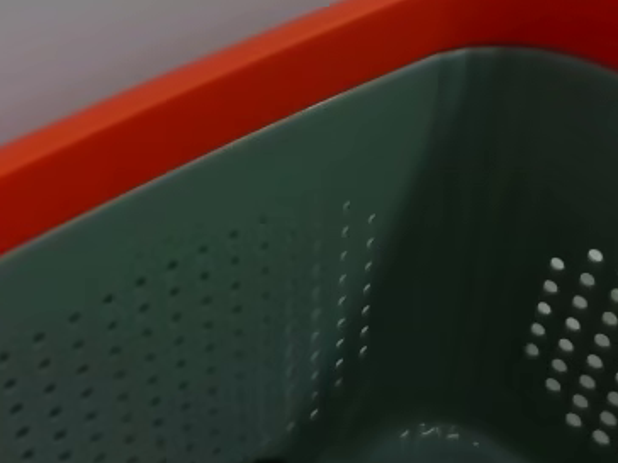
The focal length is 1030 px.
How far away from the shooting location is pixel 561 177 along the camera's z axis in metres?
0.314

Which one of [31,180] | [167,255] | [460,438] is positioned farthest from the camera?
[460,438]

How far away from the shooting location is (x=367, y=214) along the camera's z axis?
31.6cm

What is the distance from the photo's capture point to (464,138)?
1.030 ft

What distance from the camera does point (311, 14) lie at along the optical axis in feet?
0.885

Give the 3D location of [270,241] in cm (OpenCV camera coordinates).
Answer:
(-1.1, 0.3, 29.2)

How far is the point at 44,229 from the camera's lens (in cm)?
23.1

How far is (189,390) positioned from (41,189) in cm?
10.3

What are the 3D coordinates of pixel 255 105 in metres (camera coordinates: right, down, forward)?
(-0.013, -0.032, 0.258)

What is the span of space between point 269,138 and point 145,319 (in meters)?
0.059

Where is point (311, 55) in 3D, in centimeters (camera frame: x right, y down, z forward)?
(0.1, -4.5, 26.3)

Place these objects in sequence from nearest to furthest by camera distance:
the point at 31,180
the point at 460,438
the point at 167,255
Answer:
the point at 31,180, the point at 167,255, the point at 460,438

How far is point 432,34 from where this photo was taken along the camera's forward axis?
288 mm

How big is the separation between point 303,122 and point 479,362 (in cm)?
13.9

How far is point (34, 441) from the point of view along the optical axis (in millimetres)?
270

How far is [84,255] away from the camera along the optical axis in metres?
0.244

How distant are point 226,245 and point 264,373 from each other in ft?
0.215

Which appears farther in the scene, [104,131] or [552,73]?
[552,73]

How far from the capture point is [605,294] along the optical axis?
329 mm

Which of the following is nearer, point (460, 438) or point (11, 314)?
point (11, 314)

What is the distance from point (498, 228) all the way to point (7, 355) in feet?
0.528
